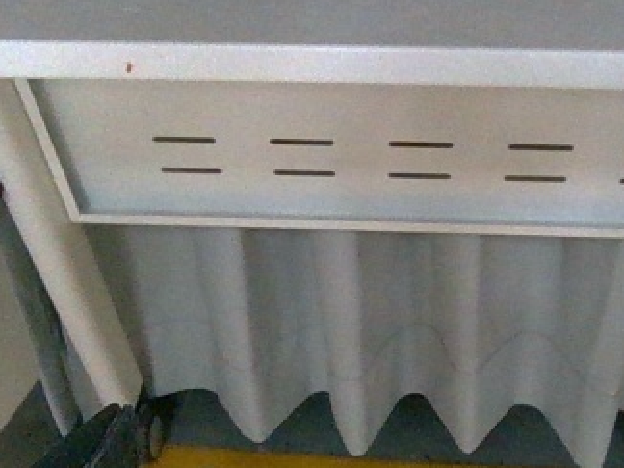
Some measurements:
If you measured straight from the spot at pixel (582, 326) to the spot at pixel (370, 459) with a ruler, what would you get? Report lengths in inches. -> 10 in
Find the depth of the spot at pixel (370, 459). Report lengths in inches. -> 32 in
In this picture, how far from the camera is the spot at pixel (582, 326)? Report lengths in inches. -> 29 in
How far is the spot at pixel (386, 120) from me, looking through this camera? Report lengths in inches. -> 22 in
What is the direct line distance between the spot at pixel (336, 168) and the spot at pixel (12, 282)? Report lengths in inches. -> 13 in
The spot at pixel (336, 168) or the spot at pixel (12, 282): which one is farther away from the camera? -> The spot at pixel (12, 282)
the spot at pixel (603, 160) or the spot at pixel (582, 457) nearer to camera -> The spot at pixel (603, 160)
